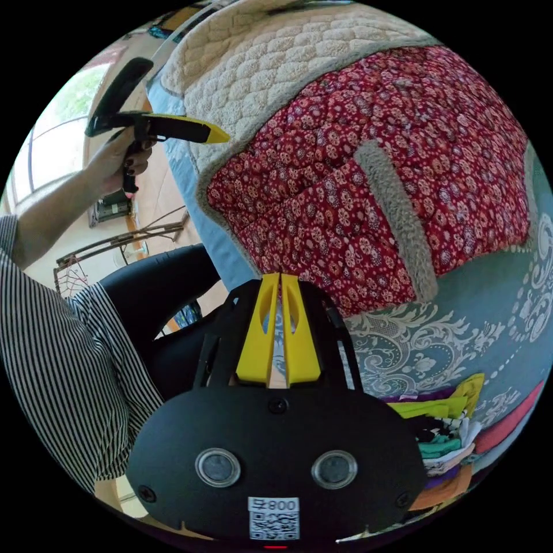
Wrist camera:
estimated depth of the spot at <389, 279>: 5 inches.
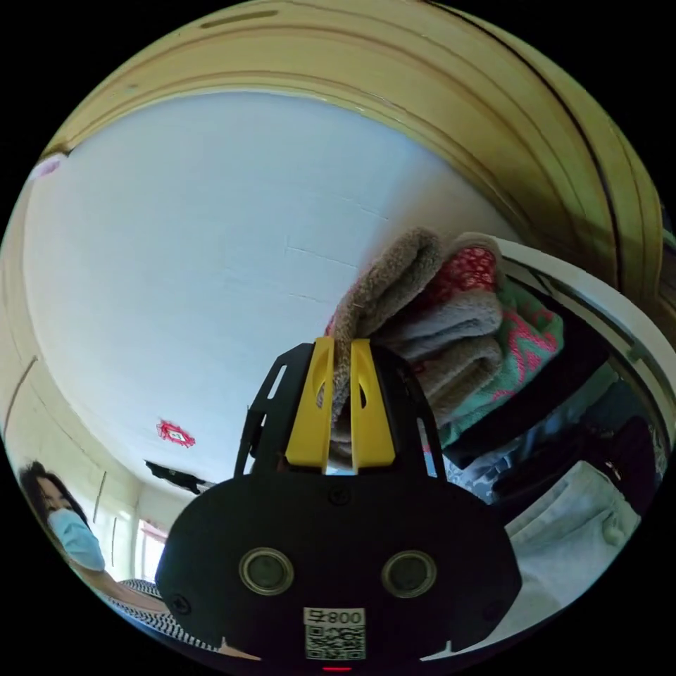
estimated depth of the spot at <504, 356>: 7 inches.
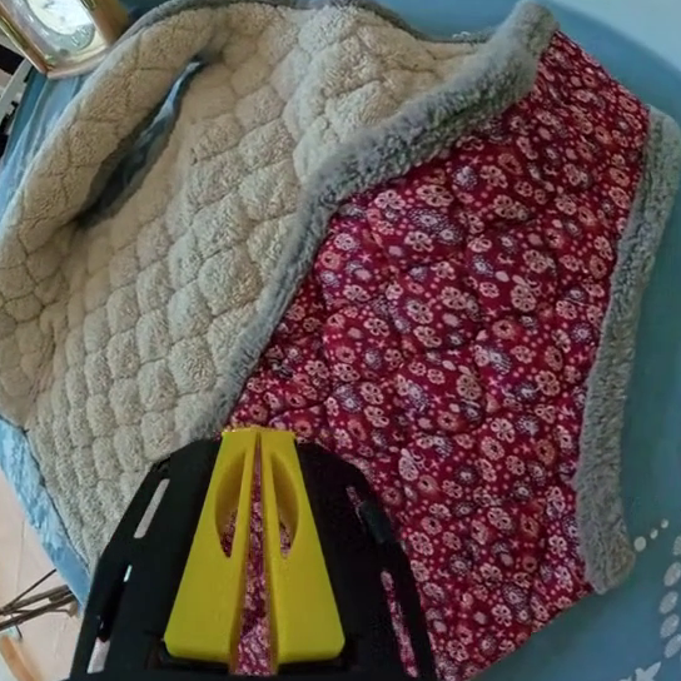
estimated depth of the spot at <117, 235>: 12 inches.
